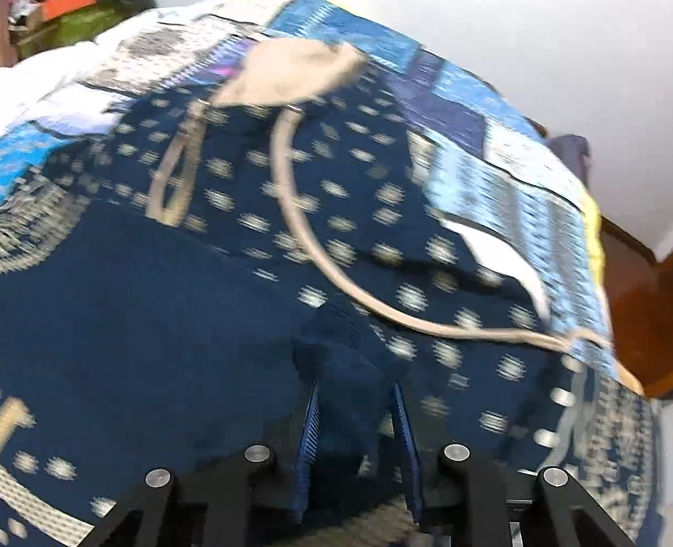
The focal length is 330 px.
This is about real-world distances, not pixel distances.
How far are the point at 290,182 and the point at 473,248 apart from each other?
0.110 meters

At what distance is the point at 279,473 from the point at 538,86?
1.542 m

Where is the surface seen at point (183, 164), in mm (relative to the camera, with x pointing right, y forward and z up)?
(-105, 203, 76)

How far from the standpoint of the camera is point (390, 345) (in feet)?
0.527

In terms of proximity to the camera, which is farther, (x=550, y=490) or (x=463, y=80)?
(x=463, y=80)

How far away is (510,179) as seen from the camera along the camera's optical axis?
0.954ft

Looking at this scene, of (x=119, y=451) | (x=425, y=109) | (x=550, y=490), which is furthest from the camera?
(x=425, y=109)

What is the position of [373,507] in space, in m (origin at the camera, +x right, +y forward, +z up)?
(0.014, 0.109, -0.093)

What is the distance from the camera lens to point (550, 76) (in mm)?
988

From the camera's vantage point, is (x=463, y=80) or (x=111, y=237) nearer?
(x=111, y=237)

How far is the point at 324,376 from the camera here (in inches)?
5.25

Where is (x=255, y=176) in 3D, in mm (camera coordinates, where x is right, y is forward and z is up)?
(-47, 185, 57)

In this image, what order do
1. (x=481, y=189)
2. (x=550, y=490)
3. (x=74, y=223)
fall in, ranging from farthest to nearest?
(x=481, y=189) > (x=74, y=223) > (x=550, y=490)

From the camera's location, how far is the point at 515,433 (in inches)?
4.93

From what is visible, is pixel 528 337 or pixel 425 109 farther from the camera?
pixel 425 109

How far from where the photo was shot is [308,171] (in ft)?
0.638

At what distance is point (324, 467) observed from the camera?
0.115 meters

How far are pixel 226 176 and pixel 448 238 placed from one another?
5.01 inches

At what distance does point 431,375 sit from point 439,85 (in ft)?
1.552

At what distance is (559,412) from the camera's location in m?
0.119

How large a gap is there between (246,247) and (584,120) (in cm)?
159.5

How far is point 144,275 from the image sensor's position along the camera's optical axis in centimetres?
16.0

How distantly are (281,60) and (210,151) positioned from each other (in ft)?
0.465
